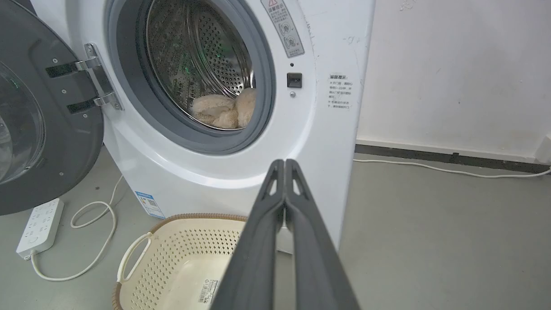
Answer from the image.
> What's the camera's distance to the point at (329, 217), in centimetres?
47.0
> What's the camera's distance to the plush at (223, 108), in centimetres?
58.6
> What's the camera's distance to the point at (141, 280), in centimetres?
49.6
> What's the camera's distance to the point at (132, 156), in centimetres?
59.1
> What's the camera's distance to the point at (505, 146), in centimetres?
79.7
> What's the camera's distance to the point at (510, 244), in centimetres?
58.3
